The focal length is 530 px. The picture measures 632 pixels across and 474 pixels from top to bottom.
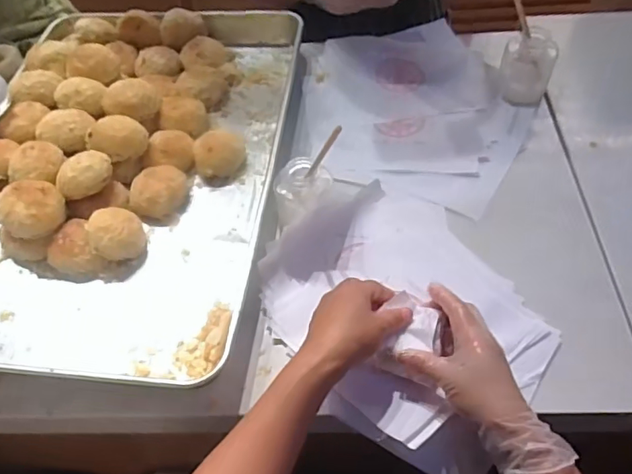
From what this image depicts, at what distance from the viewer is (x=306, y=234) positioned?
562 mm

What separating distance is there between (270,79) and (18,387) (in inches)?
20.39

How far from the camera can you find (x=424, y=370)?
455 mm

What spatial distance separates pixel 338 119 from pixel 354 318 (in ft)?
1.200

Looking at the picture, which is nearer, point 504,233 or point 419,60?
point 504,233

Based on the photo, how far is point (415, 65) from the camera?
0.773 m

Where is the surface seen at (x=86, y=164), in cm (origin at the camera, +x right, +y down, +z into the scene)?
(-25.7, -7.9, 59.2)

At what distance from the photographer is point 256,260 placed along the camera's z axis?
54.4 cm

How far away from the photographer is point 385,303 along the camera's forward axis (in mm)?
500

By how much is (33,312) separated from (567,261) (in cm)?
57.3

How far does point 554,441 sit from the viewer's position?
15.48 inches

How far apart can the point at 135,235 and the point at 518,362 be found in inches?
16.51

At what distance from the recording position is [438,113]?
28.32 inches

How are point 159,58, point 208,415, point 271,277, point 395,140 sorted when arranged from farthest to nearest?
point 159,58, point 395,140, point 271,277, point 208,415

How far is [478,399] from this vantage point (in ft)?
1.361

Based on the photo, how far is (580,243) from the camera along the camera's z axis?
57.9 cm

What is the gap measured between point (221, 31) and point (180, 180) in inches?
13.26

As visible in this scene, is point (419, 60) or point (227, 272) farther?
point (419, 60)

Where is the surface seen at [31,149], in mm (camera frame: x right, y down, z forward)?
(-330, -99, 610)

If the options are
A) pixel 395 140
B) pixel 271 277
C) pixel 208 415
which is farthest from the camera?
pixel 395 140

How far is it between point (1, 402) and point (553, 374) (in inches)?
21.17

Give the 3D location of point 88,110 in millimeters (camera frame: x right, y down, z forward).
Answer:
(-289, -158, 679)

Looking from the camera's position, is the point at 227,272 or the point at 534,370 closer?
the point at 534,370
